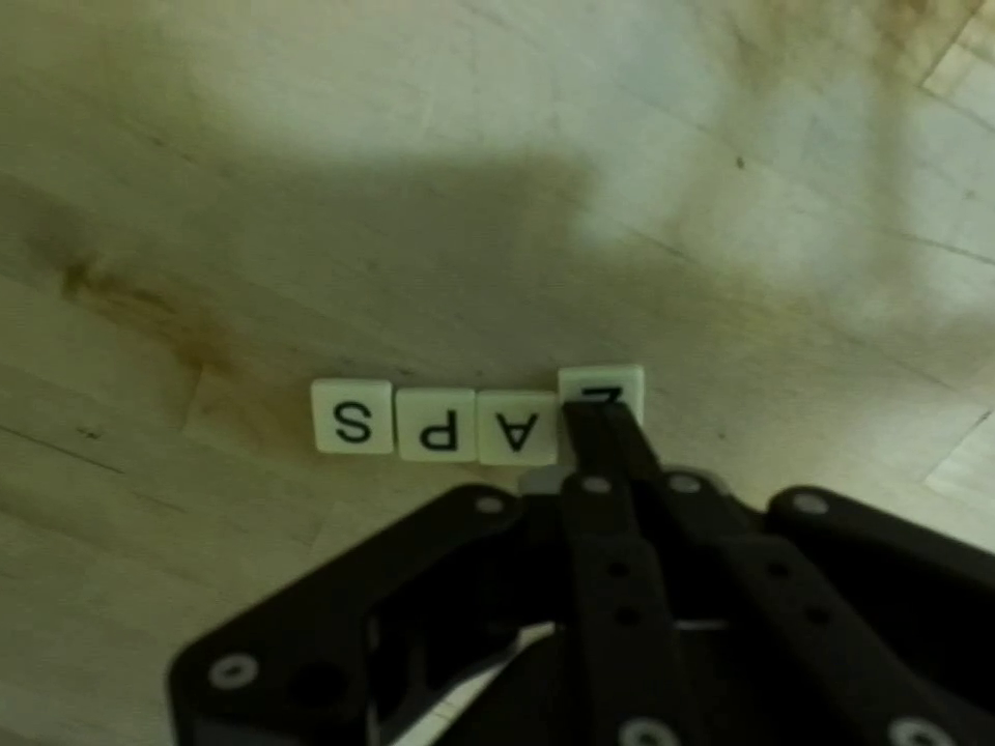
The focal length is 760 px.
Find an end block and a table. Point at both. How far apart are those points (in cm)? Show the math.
End block: pixel (599, 380), depth ≈ 17.2 cm
Table: pixel (769, 228), depth ≈ 15.4 cm
Difference in the image plane ≈ 4.4 cm
Depth difference = 17.2 − 15.4 = 1.8 cm
Total distance = √(difference in the image plane² + depth difference²) = √(4.4² + 1.8²) = 4.8 cm
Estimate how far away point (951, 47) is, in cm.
13.6
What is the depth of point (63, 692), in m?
0.239
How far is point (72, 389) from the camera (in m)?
0.184
